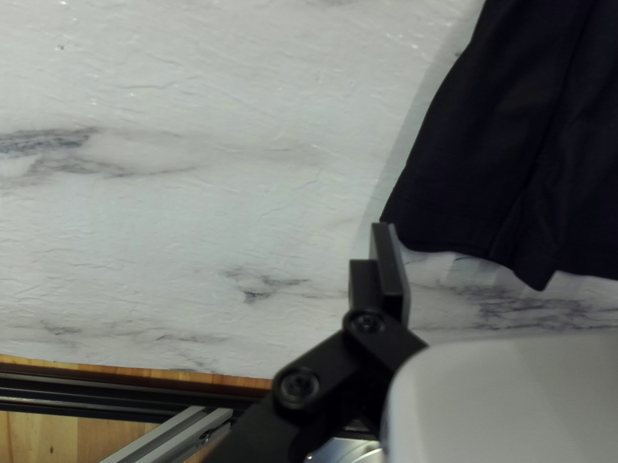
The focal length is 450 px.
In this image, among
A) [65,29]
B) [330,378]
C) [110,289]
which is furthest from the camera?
[110,289]

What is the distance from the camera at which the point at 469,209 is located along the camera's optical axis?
23.7 centimetres

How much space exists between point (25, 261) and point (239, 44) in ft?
0.54

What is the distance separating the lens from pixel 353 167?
0.24 meters

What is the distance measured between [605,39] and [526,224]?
0.314 feet

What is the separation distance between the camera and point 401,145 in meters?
0.23

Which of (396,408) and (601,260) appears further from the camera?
(601,260)

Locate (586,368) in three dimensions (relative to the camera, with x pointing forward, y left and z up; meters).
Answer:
(0.071, -0.045, -0.022)

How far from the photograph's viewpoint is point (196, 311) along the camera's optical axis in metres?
0.28

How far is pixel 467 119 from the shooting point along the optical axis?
0.707 feet

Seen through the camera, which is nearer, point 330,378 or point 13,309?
point 330,378

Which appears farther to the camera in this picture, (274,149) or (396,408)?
(274,149)

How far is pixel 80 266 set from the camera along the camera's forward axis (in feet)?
0.84

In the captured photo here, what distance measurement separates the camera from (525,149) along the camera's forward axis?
230 mm

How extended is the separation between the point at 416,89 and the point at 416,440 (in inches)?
7.45

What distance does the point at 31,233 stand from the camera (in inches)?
9.59

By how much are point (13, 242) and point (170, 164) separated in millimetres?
96

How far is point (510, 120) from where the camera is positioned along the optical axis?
223 millimetres

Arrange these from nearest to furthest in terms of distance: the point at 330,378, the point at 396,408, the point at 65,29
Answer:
the point at 396,408
the point at 330,378
the point at 65,29

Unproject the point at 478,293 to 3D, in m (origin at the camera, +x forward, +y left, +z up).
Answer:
(0.282, -0.108, -0.039)

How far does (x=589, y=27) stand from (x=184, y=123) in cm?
19.8

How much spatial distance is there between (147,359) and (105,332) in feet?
0.10

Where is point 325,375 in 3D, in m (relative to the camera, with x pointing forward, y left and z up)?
(0.098, -0.004, -0.031)
